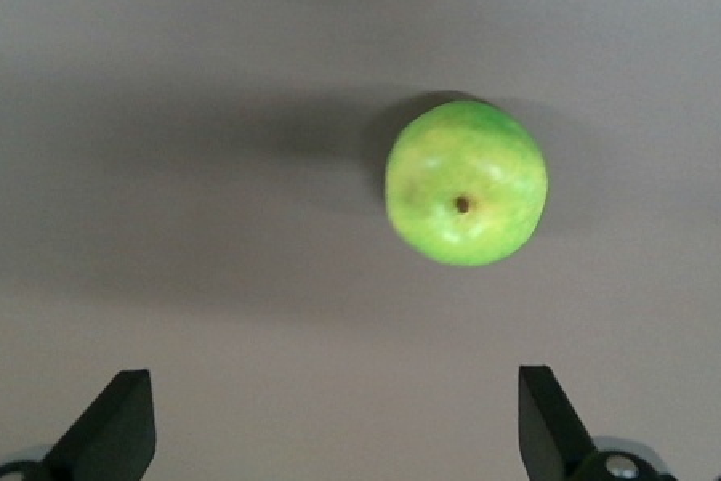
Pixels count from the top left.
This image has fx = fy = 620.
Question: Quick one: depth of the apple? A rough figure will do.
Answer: The apple sits about 295 millimetres away.

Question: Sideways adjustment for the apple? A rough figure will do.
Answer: Roughly 55 millimetres right for the apple.

